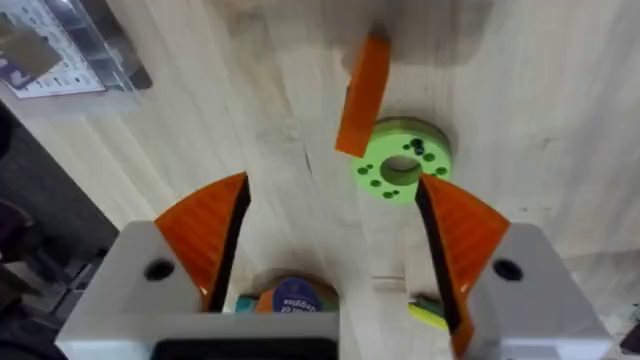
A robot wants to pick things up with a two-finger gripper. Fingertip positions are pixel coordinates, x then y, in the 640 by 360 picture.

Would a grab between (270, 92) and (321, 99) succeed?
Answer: No

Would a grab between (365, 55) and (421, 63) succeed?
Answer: No

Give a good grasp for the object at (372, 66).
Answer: [[332, 93], [393, 114]]

